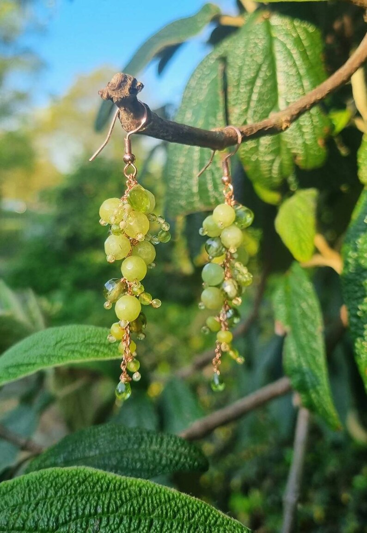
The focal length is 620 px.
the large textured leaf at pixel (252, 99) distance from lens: 7.8 inches.
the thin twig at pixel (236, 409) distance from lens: 9.5 inches.
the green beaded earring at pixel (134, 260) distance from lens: 5.7 inches.
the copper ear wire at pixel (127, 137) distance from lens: 5.5 inches.
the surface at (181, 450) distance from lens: 7.0 inches.
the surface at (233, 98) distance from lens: 7.9 inches.
